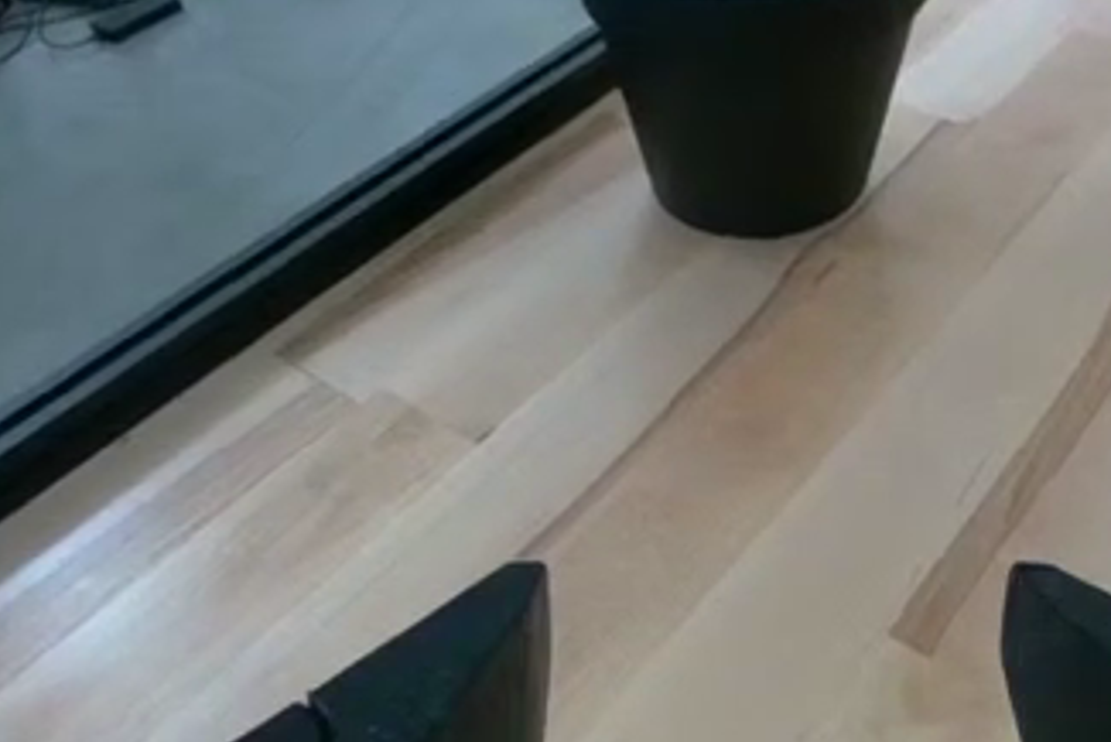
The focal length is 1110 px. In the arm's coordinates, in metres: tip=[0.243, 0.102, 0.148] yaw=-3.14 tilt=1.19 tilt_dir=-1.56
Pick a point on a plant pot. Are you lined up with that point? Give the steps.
Plant pot: pixel (760, 25)
Going straight down, the gripper lands: below the picture
Error right in the picture: about 0.012 m
Error up in the picture: about 0.242 m
Picture right, in the arm's axes = (cos(yaw), sin(yaw)) = (cos(-3.14), sin(-3.14)) = (-1.000, -0.002)
Picture up, in the arm's axes = (-sin(yaw), cos(yaw)) = (0.002, -1.000)
Move = error right * picture right + error up * picture up = 0.012 * (-1.000, -0.002) + 0.242 * (0.002, -1.000) = (-0.012, -0.242) m
Goal = tip + move = (0.243, 0.102) + (-0.012, -0.242) = (0.231, -0.140) m
Length of the move = sqrt((-0.012)^2 + (-0.242)^2) = 0.242 m
Lined up (within 0.02 m)? 0.242 >= 0.02, so no
